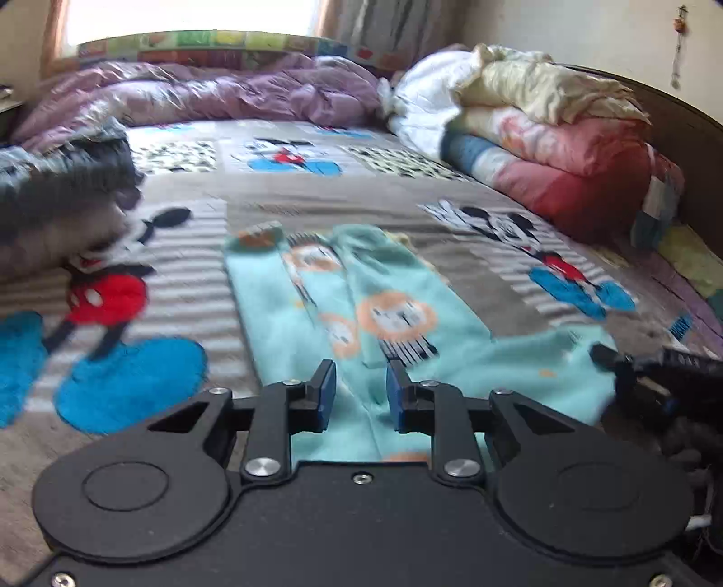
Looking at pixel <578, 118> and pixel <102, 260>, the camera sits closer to pixel <102, 260>.
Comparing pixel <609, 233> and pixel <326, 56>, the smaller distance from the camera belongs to pixel <609, 233>.
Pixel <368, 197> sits 21 inches from the camera.
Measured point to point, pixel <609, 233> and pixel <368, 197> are 23 inches apart.
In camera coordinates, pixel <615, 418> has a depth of 9 inches.
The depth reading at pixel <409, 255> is 13 inches.
